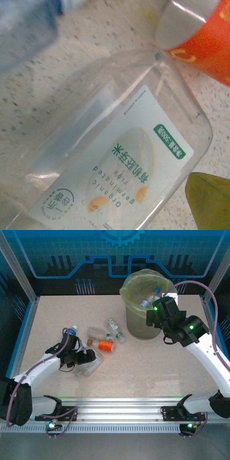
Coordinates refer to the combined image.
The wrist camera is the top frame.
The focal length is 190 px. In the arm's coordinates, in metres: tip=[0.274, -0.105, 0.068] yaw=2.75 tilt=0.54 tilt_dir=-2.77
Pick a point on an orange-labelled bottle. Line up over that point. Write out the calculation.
Orange-labelled bottle: pixel (216, 41)
Going straight down, the gripper lands at: (84, 175)
Offset right in the image ≈ 0.088 m
Offset up in the image ≈ 0.074 m
Image right, in the arm's axes = (cos(yaw), sin(yaw)) = (cos(2.75), sin(2.75)) = (-0.924, 0.382)
Image up, in the arm's axes = (-sin(yaw), cos(yaw)) = (-0.382, -0.924)
Move = offset right × image right + offset up × image up = 0.088 × (-0.924, 0.382) + 0.074 × (-0.382, -0.924) = (-0.110, -0.035) m
Target = tip + move = (0.274, -0.105) + (-0.110, -0.035) = (0.164, -0.140) m
Distance to move = √((-0.110)² + (-0.035)²) = 0.115 m
Lined up already (within 0.02 m)? 0.115 ≥ 0.02, so no
